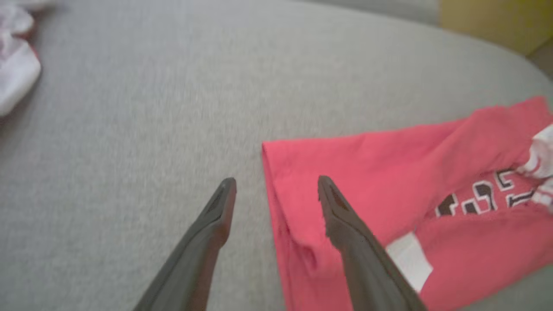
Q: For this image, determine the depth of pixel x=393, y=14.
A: Looks like 51.5 centimetres.
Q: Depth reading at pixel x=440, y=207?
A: It's 17.6 centimetres away.
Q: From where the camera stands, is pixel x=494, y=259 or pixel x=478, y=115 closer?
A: pixel x=494, y=259
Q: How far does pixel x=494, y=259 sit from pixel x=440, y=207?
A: It's about 5.5 centimetres.
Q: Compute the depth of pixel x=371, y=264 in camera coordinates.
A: That's 6.2 centimetres.
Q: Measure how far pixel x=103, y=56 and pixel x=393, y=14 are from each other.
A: roughly 63.0 centimetres
